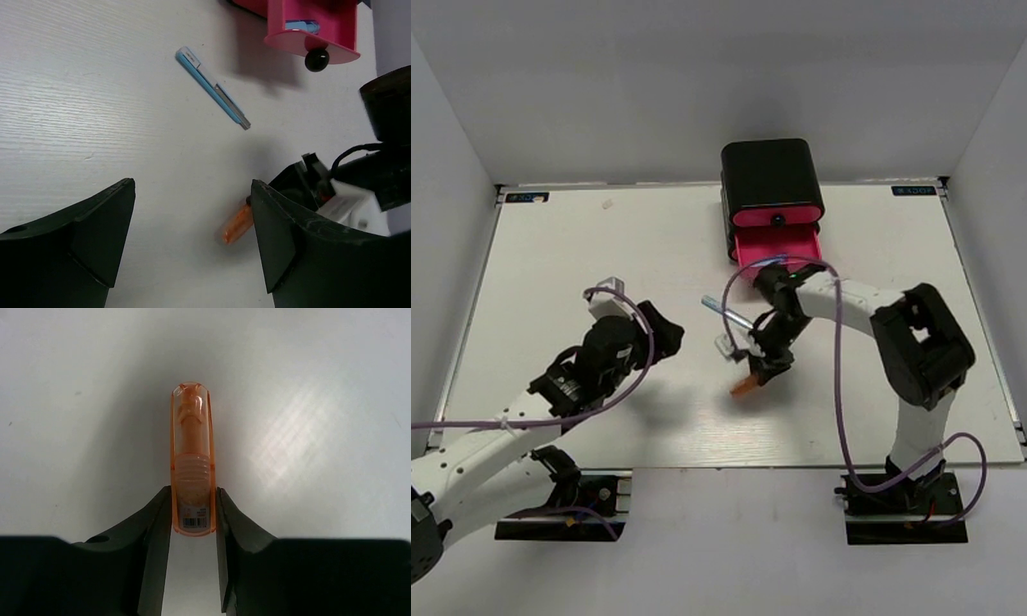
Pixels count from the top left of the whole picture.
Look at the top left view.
Input: Fingertips to the blue pen at [213, 94], what's the distance, in inches? Roughly is fine. Just the number.
Output: 8
